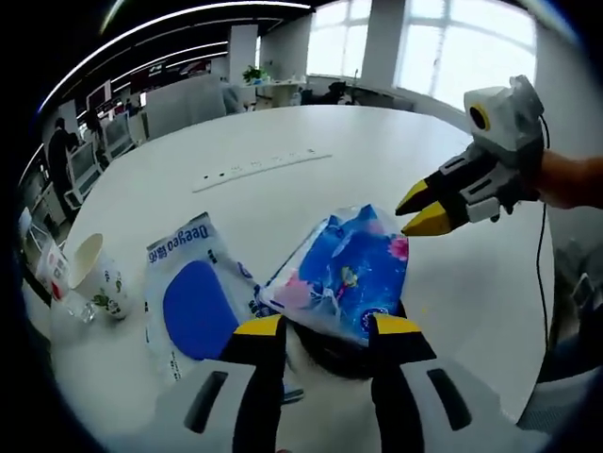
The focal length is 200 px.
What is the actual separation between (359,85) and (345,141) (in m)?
2.687

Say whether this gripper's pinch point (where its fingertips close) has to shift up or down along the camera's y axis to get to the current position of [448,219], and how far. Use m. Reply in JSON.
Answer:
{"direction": "up", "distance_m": 0.061}

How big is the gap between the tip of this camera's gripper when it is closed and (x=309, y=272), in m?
0.049

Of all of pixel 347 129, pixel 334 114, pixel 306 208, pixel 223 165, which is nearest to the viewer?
pixel 306 208

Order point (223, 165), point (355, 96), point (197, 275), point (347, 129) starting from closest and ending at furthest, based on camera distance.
point (197, 275) → point (223, 165) → point (347, 129) → point (355, 96)

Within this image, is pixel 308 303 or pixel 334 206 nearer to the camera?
pixel 308 303

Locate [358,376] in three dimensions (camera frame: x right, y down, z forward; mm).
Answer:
(31, 119, 132)

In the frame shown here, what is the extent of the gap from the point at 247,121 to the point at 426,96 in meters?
2.216

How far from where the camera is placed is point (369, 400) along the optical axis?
117mm

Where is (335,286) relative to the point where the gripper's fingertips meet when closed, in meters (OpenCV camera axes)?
(0.014, -0.011, 0.019)

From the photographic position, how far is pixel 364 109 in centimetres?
89.9

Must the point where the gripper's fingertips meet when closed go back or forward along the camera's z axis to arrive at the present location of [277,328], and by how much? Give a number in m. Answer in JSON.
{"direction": "back", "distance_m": 0.032}

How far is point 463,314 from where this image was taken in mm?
173

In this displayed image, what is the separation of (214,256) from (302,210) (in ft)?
0.434

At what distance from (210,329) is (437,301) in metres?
0.231

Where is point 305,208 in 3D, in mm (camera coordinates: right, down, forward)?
(-21, -34, 277)

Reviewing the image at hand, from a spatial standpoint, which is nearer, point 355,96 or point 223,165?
point 223,165

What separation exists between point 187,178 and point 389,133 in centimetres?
62.8

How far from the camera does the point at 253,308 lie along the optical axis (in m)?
0.164

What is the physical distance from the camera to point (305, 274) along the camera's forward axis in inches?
6.64

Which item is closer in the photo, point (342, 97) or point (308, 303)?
point (308, 303)

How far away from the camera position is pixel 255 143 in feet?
1.441

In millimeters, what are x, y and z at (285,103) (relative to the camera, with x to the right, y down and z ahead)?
(-641, -2349, 3055)

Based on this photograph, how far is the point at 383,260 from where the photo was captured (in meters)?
0.183

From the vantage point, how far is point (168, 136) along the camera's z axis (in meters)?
0.549

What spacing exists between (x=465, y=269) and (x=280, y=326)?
0.253 m

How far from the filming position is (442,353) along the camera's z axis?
0.471 feet
